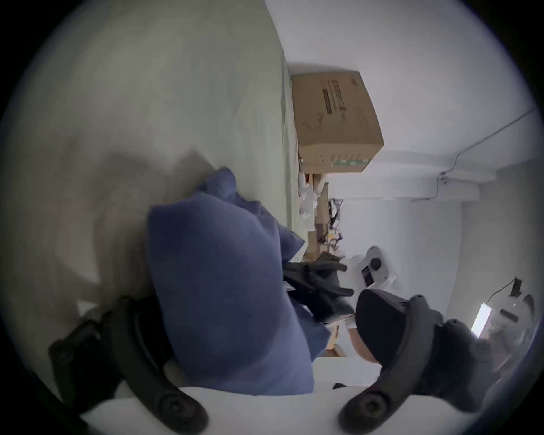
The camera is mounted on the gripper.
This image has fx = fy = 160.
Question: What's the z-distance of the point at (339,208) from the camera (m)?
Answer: 3.152

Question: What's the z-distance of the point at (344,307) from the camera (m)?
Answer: 0.144

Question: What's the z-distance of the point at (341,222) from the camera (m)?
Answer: 3.150

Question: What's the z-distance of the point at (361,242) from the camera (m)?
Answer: 3.023

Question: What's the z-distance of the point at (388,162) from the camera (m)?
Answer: 2.169

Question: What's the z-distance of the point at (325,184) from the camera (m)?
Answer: 1.801

